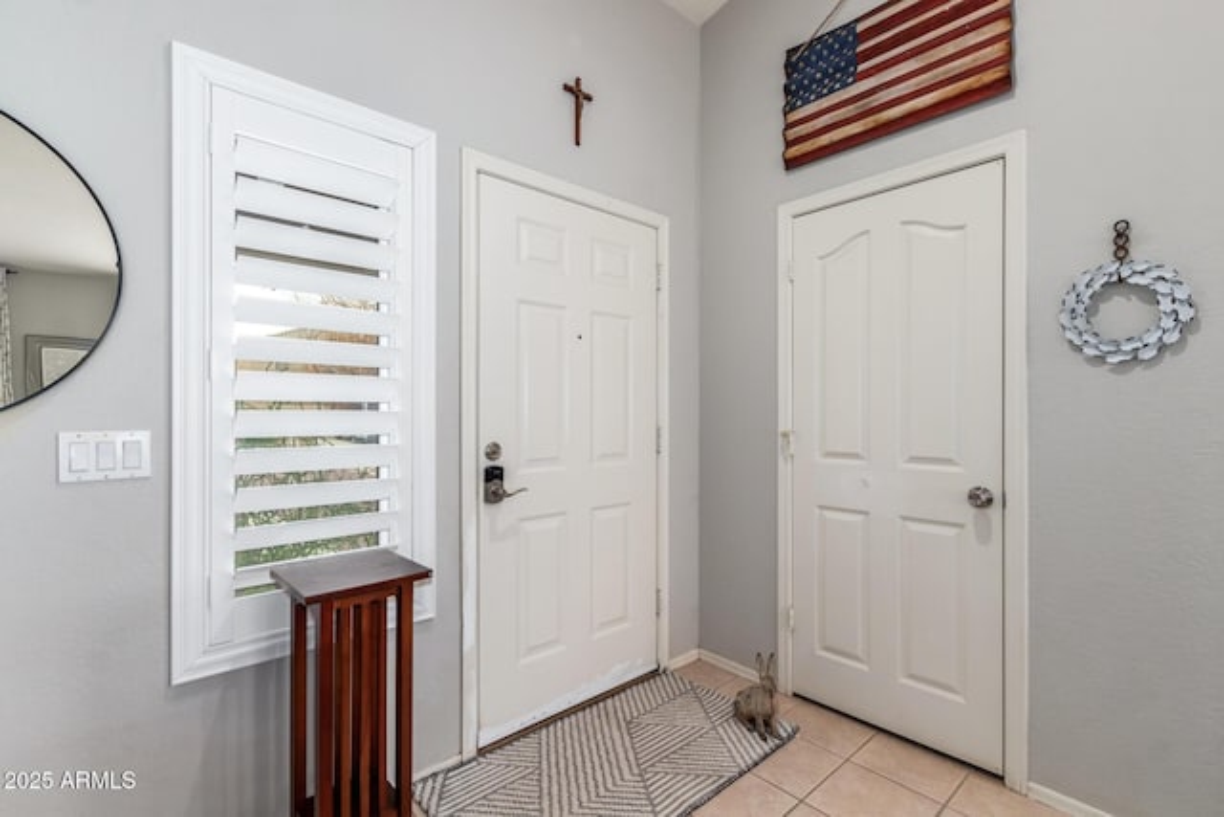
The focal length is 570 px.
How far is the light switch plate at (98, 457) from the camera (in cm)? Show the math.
Edges: (56, 458), (150, 455)
True size ≈ 22.5 cm
Size in pixels = √((150 - 56)² + (458 - 455)²) = 94 px
Depth = focal length × true size / size in pixels = 570 × 22.5 / 94 = 136.4 cm
